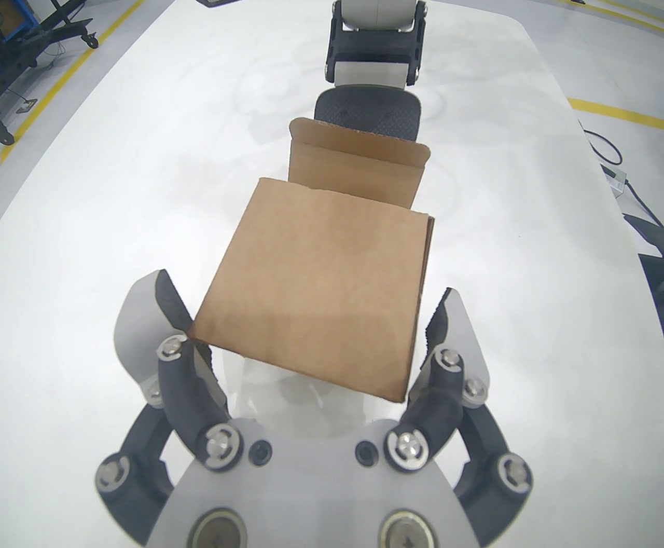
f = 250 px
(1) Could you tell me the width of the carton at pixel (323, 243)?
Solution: approx. 0.083 meters
